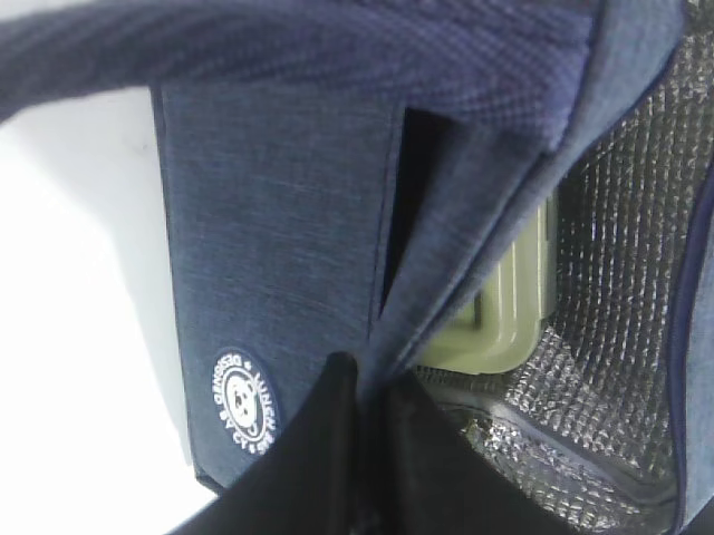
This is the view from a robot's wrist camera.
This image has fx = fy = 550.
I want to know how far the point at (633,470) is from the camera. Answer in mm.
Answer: 245 mm.
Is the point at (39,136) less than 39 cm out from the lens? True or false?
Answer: True.
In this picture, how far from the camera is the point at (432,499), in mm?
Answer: 68 mm.
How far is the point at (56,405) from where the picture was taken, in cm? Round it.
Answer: 20 cm.
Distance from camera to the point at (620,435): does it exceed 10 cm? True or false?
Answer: True.
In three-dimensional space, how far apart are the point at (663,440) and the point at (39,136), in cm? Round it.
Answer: 27 cm.
